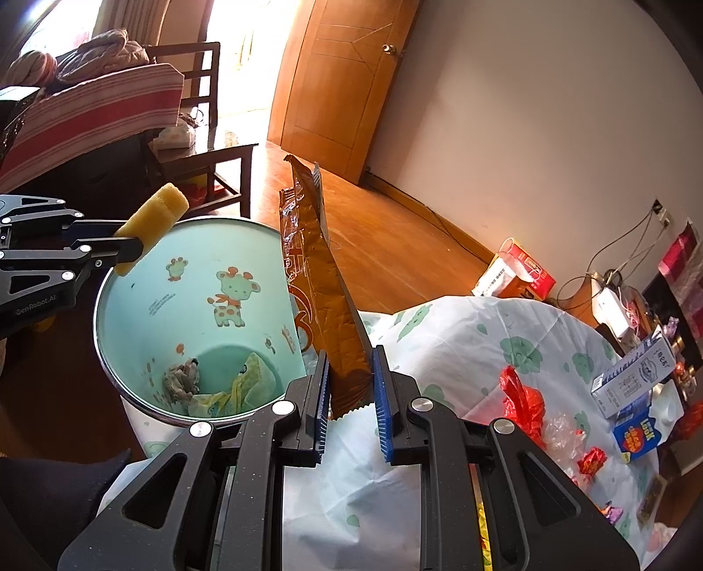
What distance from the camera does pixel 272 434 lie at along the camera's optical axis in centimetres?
6.3

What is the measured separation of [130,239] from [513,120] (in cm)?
164.2

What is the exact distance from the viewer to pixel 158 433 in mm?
252

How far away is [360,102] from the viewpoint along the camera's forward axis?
141.4cm

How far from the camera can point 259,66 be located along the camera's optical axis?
7.573 feet

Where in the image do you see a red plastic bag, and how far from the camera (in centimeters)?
(521,403), 14.3 centimeters

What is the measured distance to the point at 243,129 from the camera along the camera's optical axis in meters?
2.200

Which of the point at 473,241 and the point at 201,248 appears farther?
the point at 473,241

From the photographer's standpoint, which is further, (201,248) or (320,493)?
(201,248)

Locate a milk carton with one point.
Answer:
[633,377]

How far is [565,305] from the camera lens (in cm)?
127.3

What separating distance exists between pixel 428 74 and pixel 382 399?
1.764 m

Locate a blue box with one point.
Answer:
(637, 435)

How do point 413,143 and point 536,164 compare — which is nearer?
point 536,164

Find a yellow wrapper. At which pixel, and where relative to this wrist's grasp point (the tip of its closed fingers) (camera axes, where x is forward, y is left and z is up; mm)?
(246, 386), offset (209, 140, -98)

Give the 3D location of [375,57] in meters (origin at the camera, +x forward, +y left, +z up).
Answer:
(1.176, -0.164, 1.376)

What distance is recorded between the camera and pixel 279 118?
1838 mm

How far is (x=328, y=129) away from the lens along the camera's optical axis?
1.650 meters

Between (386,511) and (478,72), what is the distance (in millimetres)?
1745

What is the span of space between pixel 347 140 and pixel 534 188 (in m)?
1.209

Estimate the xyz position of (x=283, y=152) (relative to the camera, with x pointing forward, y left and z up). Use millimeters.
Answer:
(1930, 513, 1087)

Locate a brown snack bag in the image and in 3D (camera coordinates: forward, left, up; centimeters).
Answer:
[317,272], at (12.5, 1.4, 0.7)
